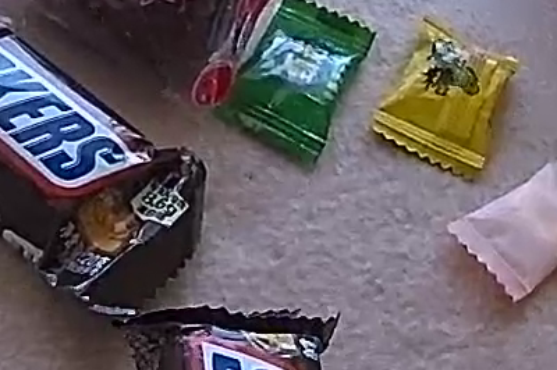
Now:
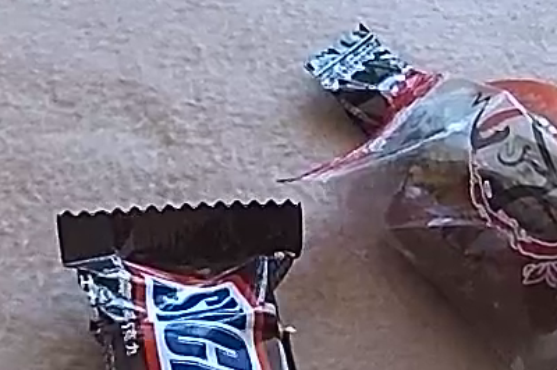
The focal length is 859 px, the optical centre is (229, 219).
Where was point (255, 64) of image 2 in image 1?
out of view
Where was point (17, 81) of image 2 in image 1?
out of view
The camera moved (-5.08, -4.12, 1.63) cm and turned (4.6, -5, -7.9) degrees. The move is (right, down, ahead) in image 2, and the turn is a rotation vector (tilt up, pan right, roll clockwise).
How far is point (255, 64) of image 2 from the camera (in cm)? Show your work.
Match in image 1: out of view, so can't triangulate
Depth by eye ≈ 19.8 cm
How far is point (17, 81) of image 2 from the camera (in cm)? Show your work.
Match in image 1: out of view, so can't triangulate
Depth by eye ≈ 17.4 cm
